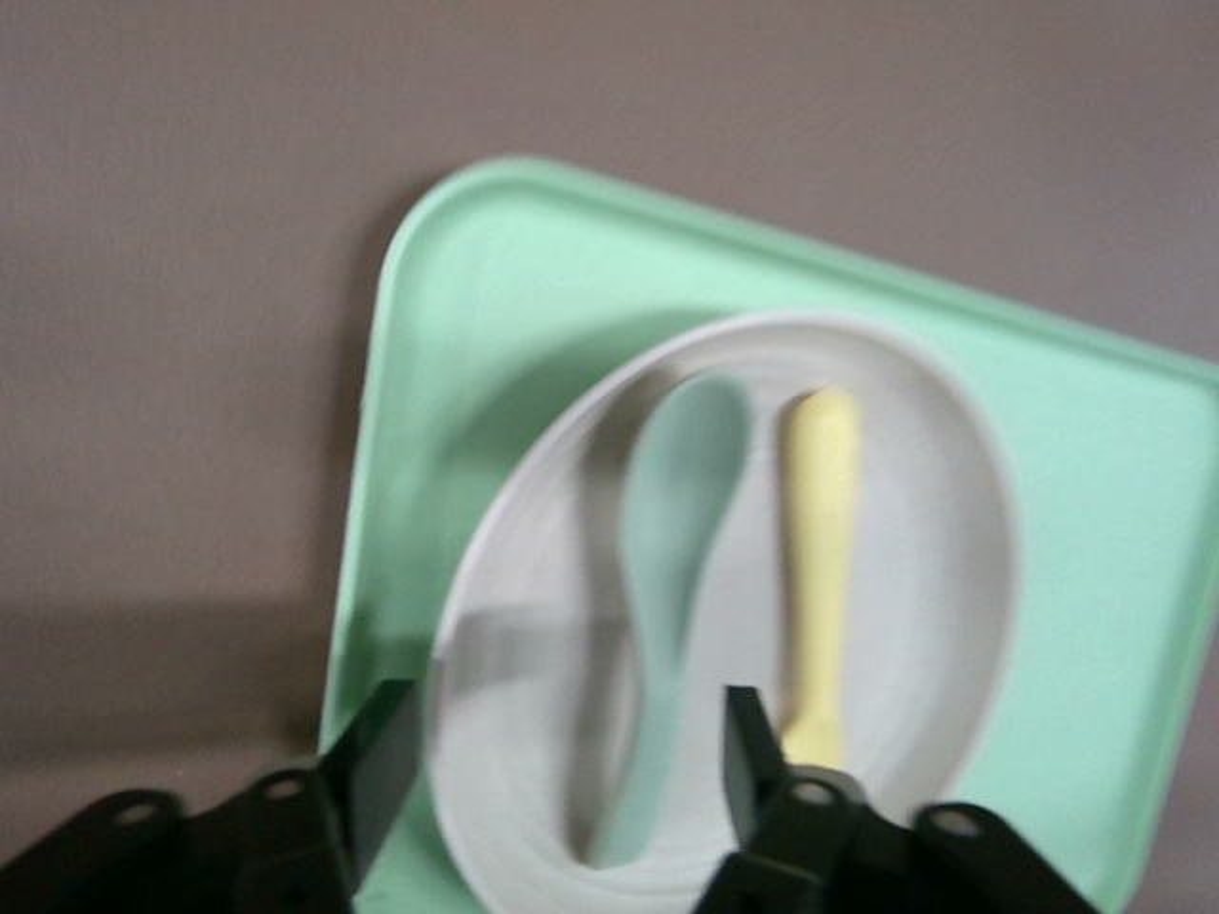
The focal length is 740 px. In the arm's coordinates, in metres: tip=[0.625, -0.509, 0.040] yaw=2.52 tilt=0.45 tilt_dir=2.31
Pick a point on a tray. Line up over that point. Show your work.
Tray: at (536, 275)
Spot straight below the gripper: (528, 690)
Error right in the image ≈ 0.007 m
Error up in the image ≈ 0.105 m
Image right, in the arm's axes = (cos(yaw), sin(yaw)) = (cos(2.52), sin(2.52)) = (-0.813, 0.582)
Image up, in the arm's axes = (-sin(yaw), cos(yaw)) = (-0.582, -0.813)
Move = error right × image right + error up × image up = 0.007 × (-0.813, 0.582) + 0.105 × (-0.582, -0.813) = (-0.067, -0.081) m
Target = tip + move = (0.625, -0.509) + (-0.067, -0.081) = (0.558, -0.590) m
Distance to move = √((-0.067)² + (-0.081)²) = 0.105 m
Lined up already (within 0.02 m)? 0.105 ≥ 0.02, so no
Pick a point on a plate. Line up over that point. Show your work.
Plate: at (530, 703)
Spot straight below the gripper: (528, 690)
Error right in the image ≈ 0.000 m
Error up in the image ≈ -0.004 m
Image right, in the arm's axes = (cos(yaw), sin(yaw)) = (cos(2.52), sin(2.52)) = (-0.813, 0.582)
Image up, in the arm's axes = (-sin(yaw), cos(yaw)) = (-0.582, -0.813)
Move = error right × image right + error up × image up = 0.000 × (-0.813, 0.582) + (-0.004) × (-0.582, -0.813) = (0.002, 0.003) m
Target = tip + move = (0.625, -0.509) + (0.002, 0.003) = (0.627, -0.506) m
Distance to move = √(0.002² + 0.003²) = 0.004 m
Lined up already (within 0.02 m)? 0.004 < 0.02, so yes
